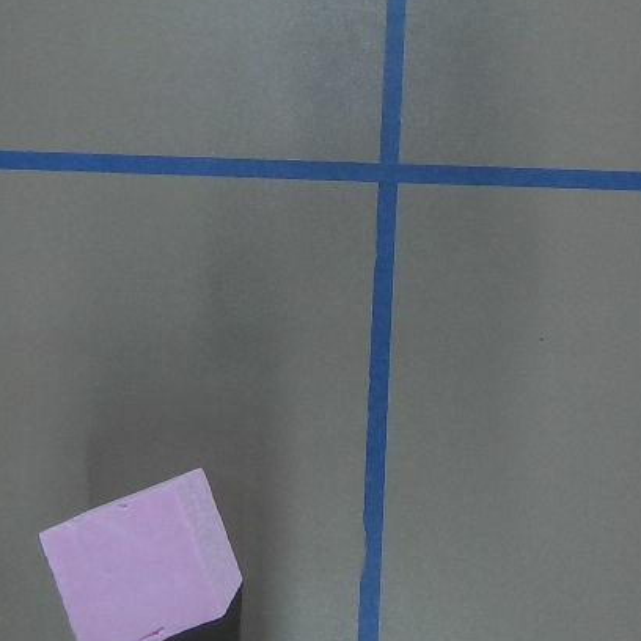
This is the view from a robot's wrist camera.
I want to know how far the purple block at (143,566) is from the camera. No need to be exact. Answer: About 12in from the camera.
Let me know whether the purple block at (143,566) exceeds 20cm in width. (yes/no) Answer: no
